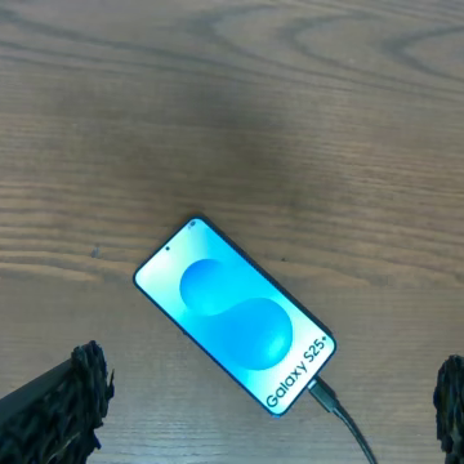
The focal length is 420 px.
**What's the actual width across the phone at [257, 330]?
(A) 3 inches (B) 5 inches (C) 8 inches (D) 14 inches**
A

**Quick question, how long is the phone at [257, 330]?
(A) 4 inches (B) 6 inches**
B

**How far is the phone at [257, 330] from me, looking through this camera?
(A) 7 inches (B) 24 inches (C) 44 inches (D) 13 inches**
D

